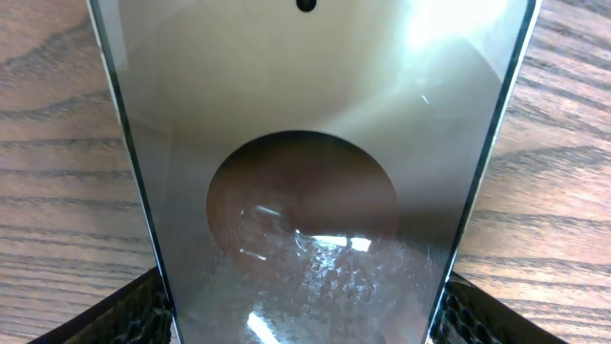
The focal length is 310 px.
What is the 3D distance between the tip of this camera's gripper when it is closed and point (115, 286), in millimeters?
61

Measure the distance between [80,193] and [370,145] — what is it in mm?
77

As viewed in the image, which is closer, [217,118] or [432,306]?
[217,118]

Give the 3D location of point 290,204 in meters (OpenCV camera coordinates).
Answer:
(-0.004, 0.008, 0.075)

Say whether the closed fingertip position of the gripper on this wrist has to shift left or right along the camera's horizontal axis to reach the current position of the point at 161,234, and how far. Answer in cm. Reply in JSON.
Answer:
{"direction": "left", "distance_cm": 3.7}

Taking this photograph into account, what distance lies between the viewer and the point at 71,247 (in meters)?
0.092

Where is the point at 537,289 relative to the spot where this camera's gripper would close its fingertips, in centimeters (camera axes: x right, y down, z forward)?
(7.3, 0.2, 0.0)

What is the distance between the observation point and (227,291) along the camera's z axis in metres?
0.087

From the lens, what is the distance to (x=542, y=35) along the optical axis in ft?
0.206

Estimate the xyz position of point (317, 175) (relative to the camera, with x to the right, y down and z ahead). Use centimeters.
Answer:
(0.3, 0.1, 7.2)

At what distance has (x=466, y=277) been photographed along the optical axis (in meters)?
0.094

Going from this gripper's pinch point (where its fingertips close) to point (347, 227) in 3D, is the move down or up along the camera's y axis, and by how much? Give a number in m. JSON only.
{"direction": "up", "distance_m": 0.020}

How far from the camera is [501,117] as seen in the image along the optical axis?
0.225ft

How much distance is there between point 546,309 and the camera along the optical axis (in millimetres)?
100

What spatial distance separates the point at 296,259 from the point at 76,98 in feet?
0.214

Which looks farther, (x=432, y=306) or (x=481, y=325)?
(x=432, y=306)

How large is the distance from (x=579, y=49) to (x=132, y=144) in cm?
9.9

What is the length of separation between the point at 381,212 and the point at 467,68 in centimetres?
3.7

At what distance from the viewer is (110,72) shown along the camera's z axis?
0.214ft

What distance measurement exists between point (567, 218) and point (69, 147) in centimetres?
13.2

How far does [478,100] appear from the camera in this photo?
0.215ft

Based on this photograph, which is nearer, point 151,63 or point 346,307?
point 151,63

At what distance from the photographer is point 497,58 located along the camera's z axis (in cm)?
6.2

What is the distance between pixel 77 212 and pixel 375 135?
0.274 ft

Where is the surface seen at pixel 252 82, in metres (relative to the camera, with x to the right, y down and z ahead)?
(-0.011, -0.018, 0.063)
